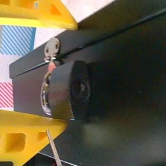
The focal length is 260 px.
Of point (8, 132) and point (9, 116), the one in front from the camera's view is point (8, 132).
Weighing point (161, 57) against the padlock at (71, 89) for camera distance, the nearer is point (161, 57).
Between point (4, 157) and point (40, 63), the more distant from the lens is point (40, 63).
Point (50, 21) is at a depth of 13.2 cm.
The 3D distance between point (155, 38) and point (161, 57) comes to 0.8 cm.
